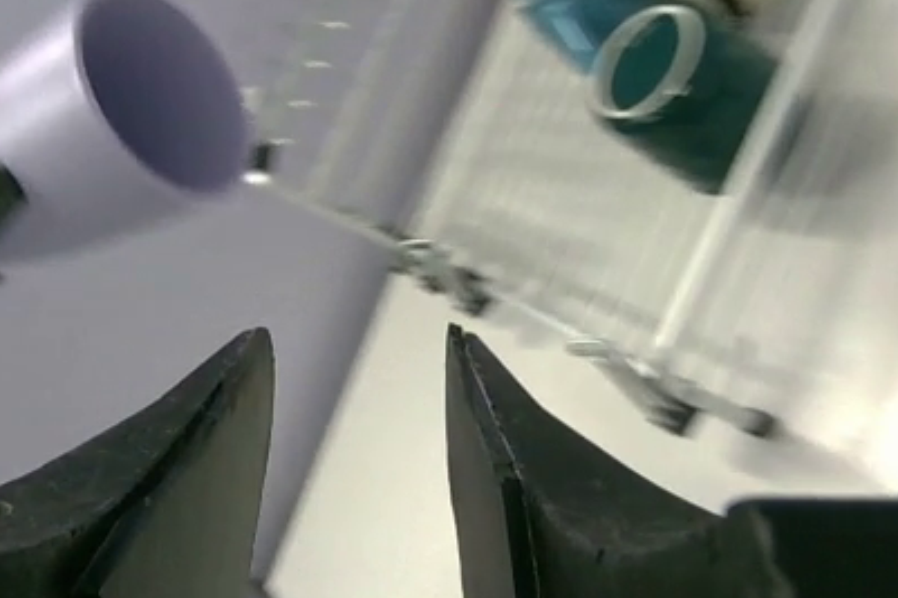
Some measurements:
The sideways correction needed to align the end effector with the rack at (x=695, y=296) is 15.9 cm to the right.
